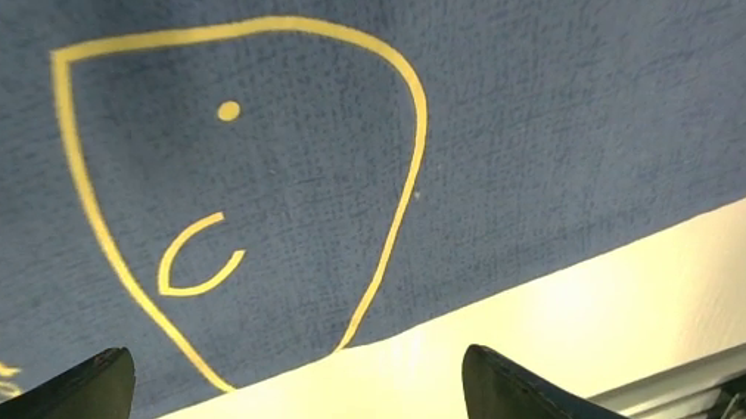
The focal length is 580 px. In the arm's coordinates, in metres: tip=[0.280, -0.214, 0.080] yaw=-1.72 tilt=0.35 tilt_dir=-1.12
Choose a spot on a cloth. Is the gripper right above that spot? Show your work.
Cloth: pixel (227, 154)
Spot straight below the gripper: (241, 226)
Gap right in the picture ~ -0.003 m
Gap up in the picture ~ 0.029 m
Picture right, in the arm's axes = (cos(yaw), sin(yaw)) = (cos(-1.72), sin(-1.72)) = (-0.149, -0.989)
Picture up, in the arm's axes = (-sin(yaw), cos(yaw)) = (0.989, -0.149)
Move = gap right * picture right + gap up * picture up = -0.003 * (-0.149, -0.989) + 0.029 * (0.989, -0.149) = (0.029, -0.001) m
New position = tip + move = (0.280, -0.214) + (0.029, -0.001) = (0.309, -0.215) m
Length of the move = sqrt(0.029**2 + (-0.001)**2) = 0.029 m
Lined up (within 0.02 m)? 0.029 >= 0.02, so no
